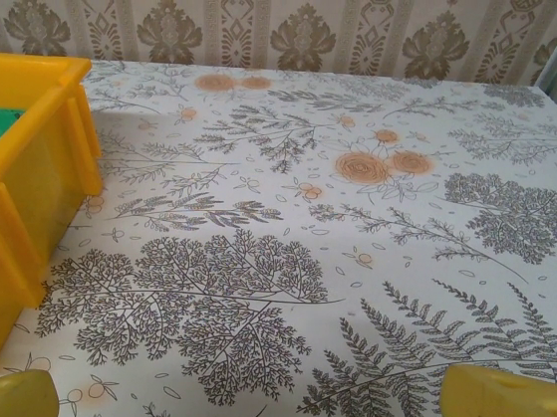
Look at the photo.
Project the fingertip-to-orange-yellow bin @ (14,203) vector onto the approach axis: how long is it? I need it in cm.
9.3 centimeters ahead.
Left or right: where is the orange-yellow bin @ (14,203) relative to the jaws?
Left, no doubt.
